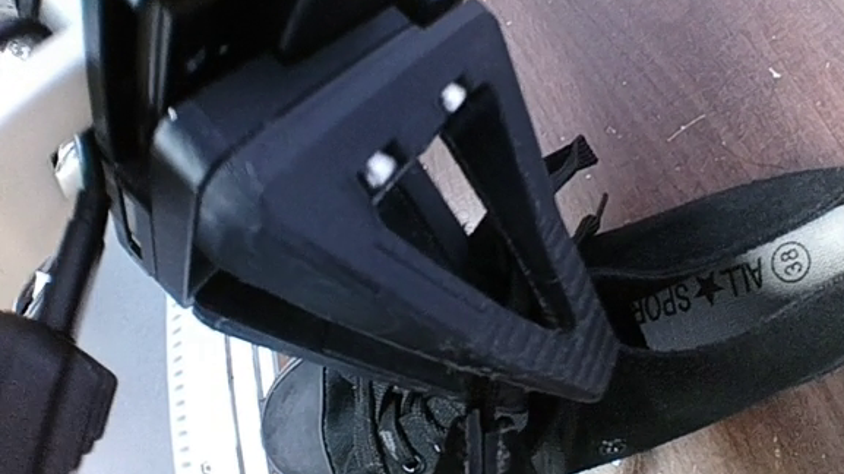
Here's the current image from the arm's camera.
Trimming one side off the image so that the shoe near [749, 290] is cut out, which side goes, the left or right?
Right
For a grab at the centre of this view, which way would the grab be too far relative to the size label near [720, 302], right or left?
Left
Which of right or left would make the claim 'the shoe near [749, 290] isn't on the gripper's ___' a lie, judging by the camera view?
Right
